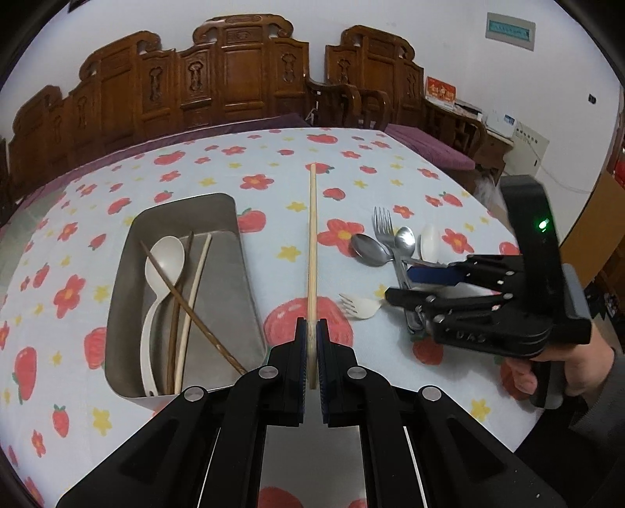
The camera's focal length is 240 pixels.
depth to the point at (x=409, y=325) (centimetres): 21
d(the point at (x=132, y=355), the point at (x=505, y=374)) (centimetres): 36
larger camera distance the point at (x=106, y=304) or the point at (x=132, y=355): point at (x=106, y=304)
depth to the point at (x=245, y=136) (centimetres): 54
the point at (x=505, y=374) camera range (centimetres): 18
range to the point at (x=450, y=364) (centimetres): 19
